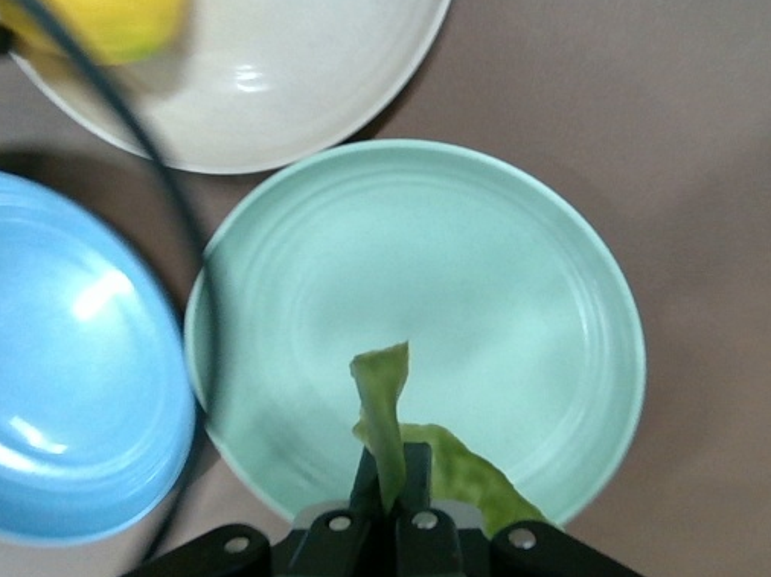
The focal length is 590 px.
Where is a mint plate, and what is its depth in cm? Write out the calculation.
Position in the image: (448, 283)
Edge pixels: (187, 328), (643, 335)
Apparent size = √((643 − 187)² + (335 − 328)²) = 456 px
True size ≈ 19.1 cm
Depth = focal length × true size ÷ apparent size = 590 × 19.1 ÷ 456 = 24.7 cm
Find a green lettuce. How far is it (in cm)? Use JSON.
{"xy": [384, 401], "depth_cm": 15.5}
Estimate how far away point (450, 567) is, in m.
0.098
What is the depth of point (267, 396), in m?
0.277
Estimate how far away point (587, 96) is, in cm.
23.6
